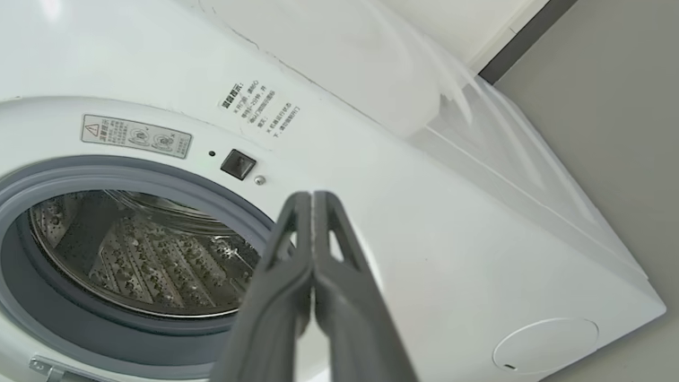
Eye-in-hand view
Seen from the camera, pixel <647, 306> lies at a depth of 480 millimeters.
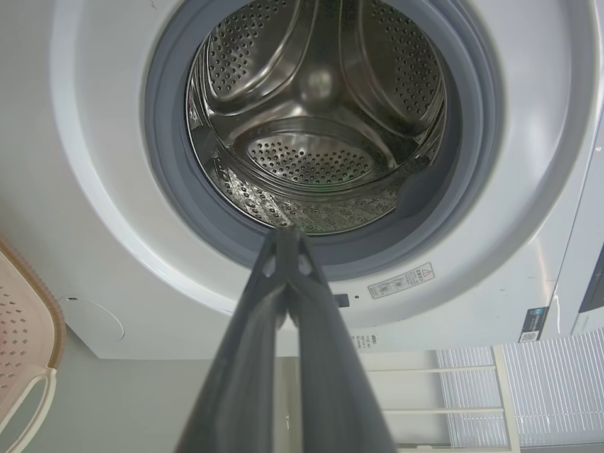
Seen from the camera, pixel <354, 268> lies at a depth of 387 millimeters.
